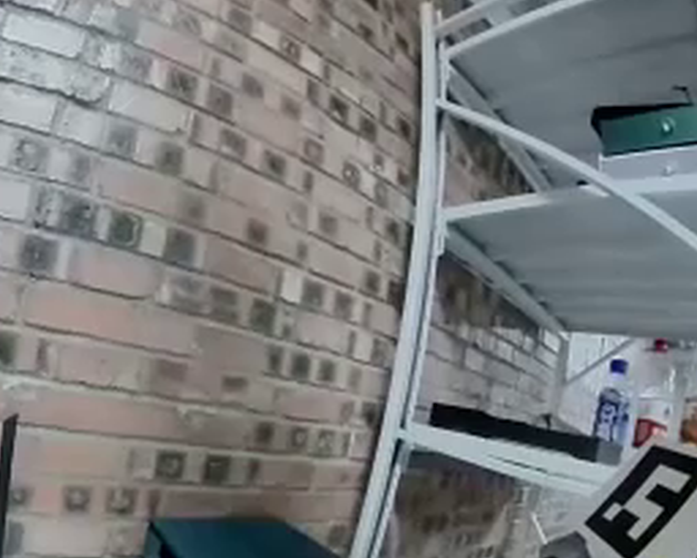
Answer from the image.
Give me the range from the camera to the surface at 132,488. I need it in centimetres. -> 43.5 centimetres
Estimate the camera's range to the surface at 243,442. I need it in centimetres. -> 57.4 centimetres
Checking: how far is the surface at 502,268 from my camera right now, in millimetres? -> 1094 millimetres
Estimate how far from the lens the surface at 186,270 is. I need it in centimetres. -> 53.7 centimetres
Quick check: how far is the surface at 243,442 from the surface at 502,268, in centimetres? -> 78.9 centimetres
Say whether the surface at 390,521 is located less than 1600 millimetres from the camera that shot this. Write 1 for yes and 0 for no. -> 1
